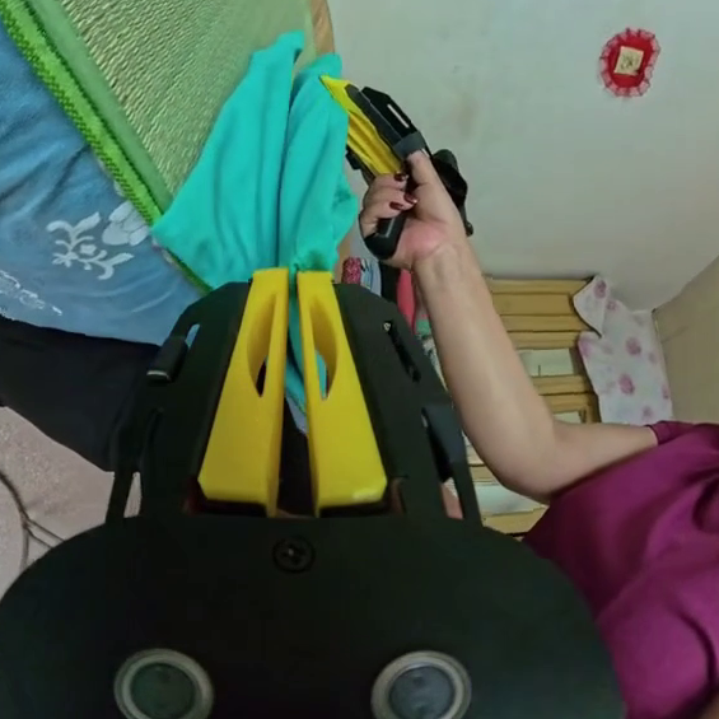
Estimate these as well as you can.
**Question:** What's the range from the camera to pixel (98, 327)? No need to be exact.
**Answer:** ~15 inches

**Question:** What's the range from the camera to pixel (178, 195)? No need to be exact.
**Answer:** ~9 inches

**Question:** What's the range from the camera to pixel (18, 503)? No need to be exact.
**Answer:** ~29 inches

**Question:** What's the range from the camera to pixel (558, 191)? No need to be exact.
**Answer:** ~80 inches

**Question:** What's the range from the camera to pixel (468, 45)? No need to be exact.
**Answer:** ~45 inches

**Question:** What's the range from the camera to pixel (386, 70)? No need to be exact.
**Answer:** ~51 inches

